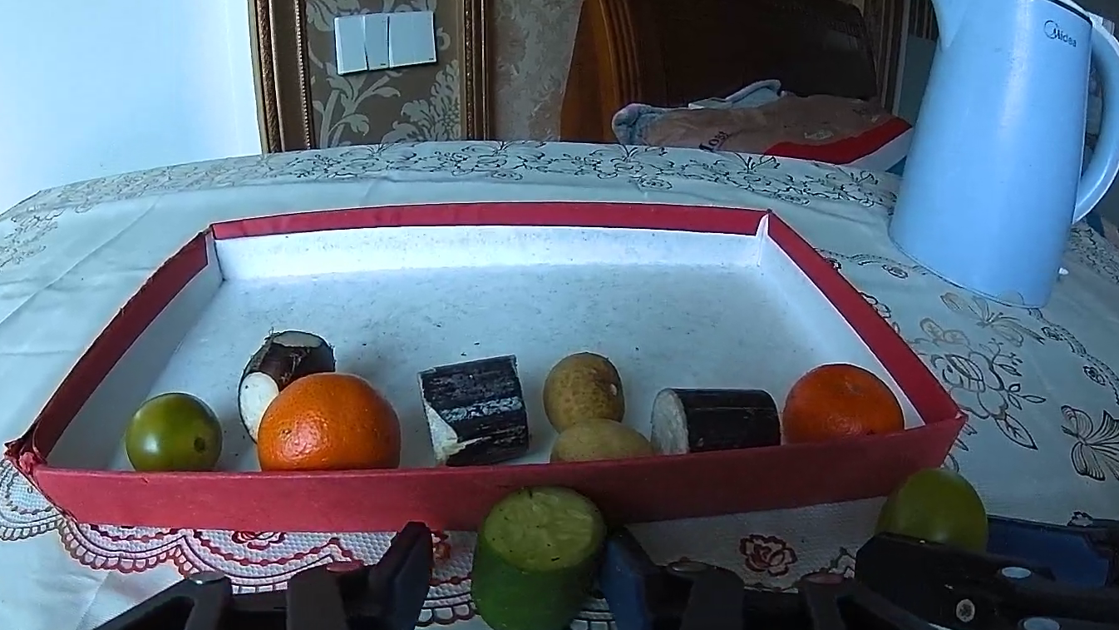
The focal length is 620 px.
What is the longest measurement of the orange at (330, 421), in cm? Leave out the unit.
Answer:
4.1
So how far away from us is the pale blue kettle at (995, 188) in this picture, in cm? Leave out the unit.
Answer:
31.5
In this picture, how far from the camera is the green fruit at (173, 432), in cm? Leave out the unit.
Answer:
18.0
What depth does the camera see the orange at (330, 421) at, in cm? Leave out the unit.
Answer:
16.8
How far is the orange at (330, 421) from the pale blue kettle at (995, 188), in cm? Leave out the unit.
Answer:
43.3
